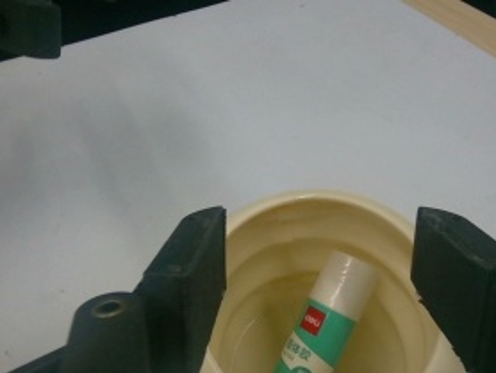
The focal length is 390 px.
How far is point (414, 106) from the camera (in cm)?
33.8
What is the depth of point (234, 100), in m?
0.348
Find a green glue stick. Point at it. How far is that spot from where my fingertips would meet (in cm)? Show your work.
Where the fingertips would meet: pixel (315, 236), depth ≈ 11.2 cm
Green glue stick: pixel (345, 286), depth ≈ 17.1 cm
Forward = object depth - fingertip depth = 17.1 - 11.2 = 5.9 cm
Right of the fingertips ≈ 1.8 cm
Down from the fingertips ≈ 2.6 cm
Total distance = √(forward² + right² + down²) = √(5.9² + 1.8² + 2.6²) = 6.7 cm
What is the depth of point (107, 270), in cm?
24.7
